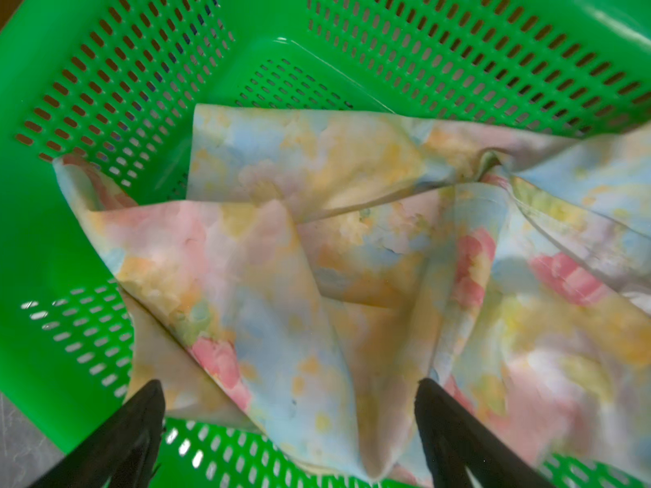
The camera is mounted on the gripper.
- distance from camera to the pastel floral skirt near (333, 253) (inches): 7.4
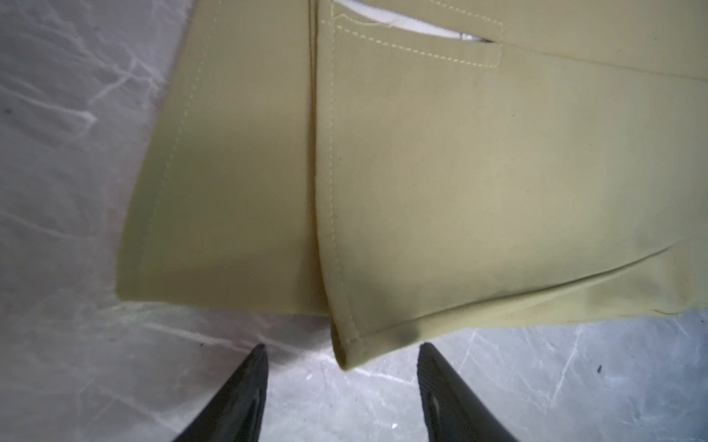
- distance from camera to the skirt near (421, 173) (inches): 4.3
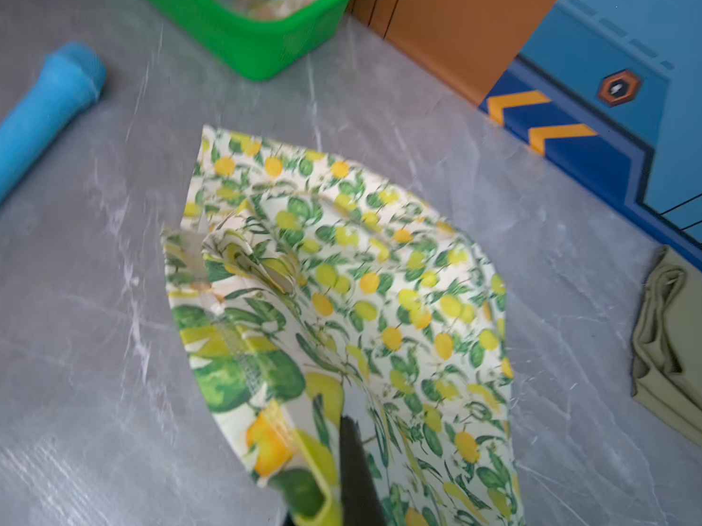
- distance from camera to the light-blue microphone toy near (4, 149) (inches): 10.5
